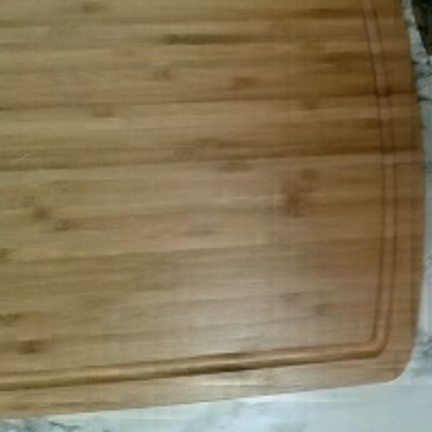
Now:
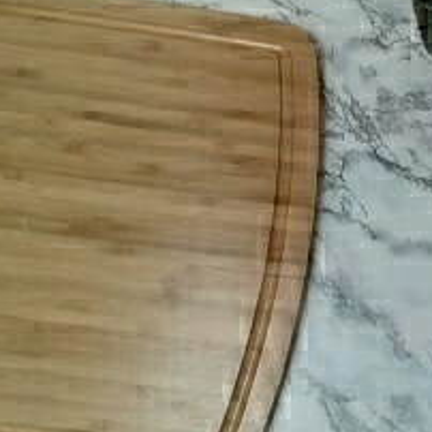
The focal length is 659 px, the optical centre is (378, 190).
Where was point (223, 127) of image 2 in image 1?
[306, 29]
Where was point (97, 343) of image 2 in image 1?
[230, 262]
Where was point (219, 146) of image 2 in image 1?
[306, 48]
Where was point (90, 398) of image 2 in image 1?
[237, 318]
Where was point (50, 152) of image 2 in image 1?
[136, 83]
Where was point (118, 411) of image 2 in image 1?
[268, 326]
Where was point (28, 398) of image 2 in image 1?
[172, 331]
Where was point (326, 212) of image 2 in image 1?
[422, 100]
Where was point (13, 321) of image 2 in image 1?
[139, 257]
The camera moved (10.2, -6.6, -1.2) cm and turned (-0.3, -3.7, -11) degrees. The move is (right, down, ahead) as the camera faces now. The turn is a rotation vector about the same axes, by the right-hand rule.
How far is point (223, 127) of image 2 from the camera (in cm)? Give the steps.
In image 1: (306, 29)
Lens distortion: small
Corrected for the turn = (306, 29) rotated by (0.3, 3.7, 11) degrees = (381, 19)
Disparity in x = 381 - 223 = 158 px
Pixels from centre = 381 - 378 = 3 px
Depth = (focal length * move right - pixels from centre * move ahead) / disparity = (659 * 10.2 - 3 * (-1.2)) / 158 = (6721.8 - (-3.6)) / 158 = 6725.4 / 158 = 42.6 cm
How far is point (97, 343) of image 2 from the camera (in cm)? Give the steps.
In image 1: (230, 262)
Lens distortion: small
Corrected for the turn = (230, 262) rotated by (0.3, 3.7, 11) degrees = (263, 233)
Disparity in x = 263 - 97 = 166 px
Pixels from centre = 263 - 378 = -115 px
Depth = (focal length * move right - pixels from centre * move ahead) / disparity = (659 * 10.2 - (-115) * (-1.2)) / 166 = (6721.8 - 138) / 166 = 6583.8 / 166 = 39.7 cm
